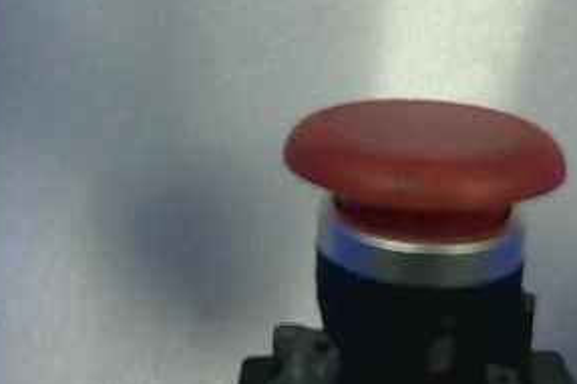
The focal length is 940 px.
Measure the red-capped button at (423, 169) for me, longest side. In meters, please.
0.040 m

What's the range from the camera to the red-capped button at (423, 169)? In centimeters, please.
13.1 cm

